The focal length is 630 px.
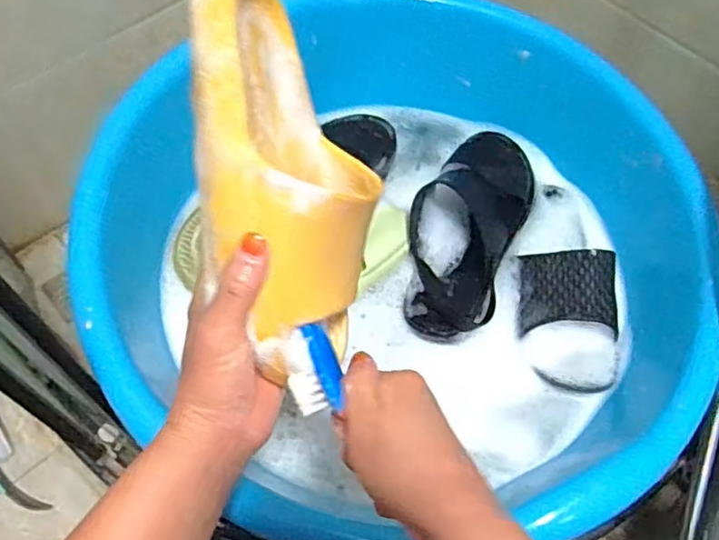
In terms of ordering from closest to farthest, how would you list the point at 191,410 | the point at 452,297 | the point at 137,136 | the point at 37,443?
1. the point at 191,410
2. the point at 137,136
3. the point at 452,297
4. the point at 37,443

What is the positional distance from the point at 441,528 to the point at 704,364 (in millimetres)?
340

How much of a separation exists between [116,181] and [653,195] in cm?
52.4

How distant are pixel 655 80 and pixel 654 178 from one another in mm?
297

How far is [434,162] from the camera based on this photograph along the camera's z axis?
759 millimetres

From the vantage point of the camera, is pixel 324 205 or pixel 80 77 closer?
pixel 324 205

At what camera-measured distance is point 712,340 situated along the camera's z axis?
0.53m

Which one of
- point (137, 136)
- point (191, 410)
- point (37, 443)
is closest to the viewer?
point (191, 410)

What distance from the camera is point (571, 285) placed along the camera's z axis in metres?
0.62

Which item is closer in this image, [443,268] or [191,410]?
[191,410]

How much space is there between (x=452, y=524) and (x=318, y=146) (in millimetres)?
234

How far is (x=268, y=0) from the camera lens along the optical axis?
0.37 metres

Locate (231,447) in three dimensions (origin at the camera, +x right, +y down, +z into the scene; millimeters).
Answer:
(-70, 97, 337)

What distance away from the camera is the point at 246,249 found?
0.33 metres

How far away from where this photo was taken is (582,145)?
0.71 m

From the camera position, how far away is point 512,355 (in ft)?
2.03

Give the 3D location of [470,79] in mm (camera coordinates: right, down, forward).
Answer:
(132, -224, 754)

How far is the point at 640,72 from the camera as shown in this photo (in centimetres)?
88.1

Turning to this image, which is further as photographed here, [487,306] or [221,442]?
[487,306]

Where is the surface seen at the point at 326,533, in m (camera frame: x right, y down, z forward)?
(-0.024, 0.194, 0.453)

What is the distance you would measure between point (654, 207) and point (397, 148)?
0.29 metres

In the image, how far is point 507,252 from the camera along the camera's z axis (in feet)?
2.19

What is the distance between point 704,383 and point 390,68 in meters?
0.47
